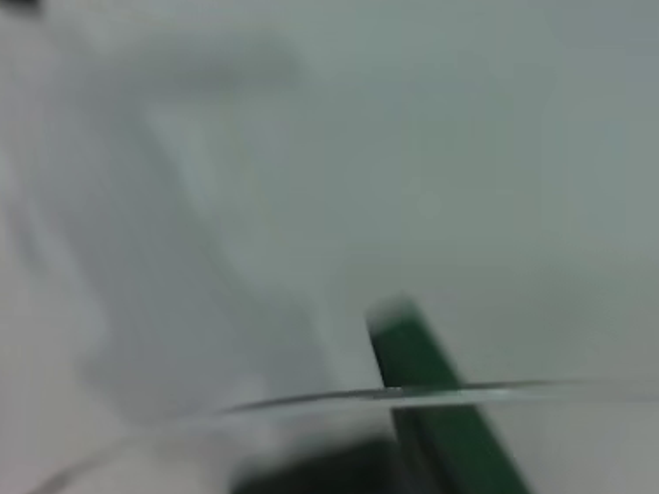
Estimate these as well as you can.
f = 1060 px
[INFO] depth reading for pixel (321, 461): 0.388 m
[INFO] true distance pixel (419, 188) to pixel (37, 416): 0.199 m
[INFO] measured distance pixel (447, 381) to pixel (533, 409): 0.101 m
[INFO] depth at pixel (533, 409): 0.420 m
[INFO] measured depth of pixel (270, 361): 0.422 m
